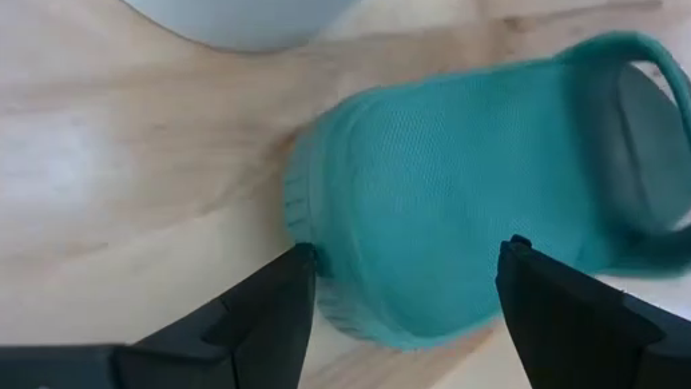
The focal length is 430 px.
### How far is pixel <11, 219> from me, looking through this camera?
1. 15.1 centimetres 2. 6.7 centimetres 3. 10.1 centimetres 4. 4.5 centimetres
3

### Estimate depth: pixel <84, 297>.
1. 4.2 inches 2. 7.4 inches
1

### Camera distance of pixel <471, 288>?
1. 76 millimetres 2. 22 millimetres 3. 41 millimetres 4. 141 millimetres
4

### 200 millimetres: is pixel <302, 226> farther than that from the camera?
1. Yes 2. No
2

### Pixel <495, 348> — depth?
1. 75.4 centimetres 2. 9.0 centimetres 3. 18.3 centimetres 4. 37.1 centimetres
3

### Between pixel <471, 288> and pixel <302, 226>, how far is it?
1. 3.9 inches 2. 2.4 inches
2

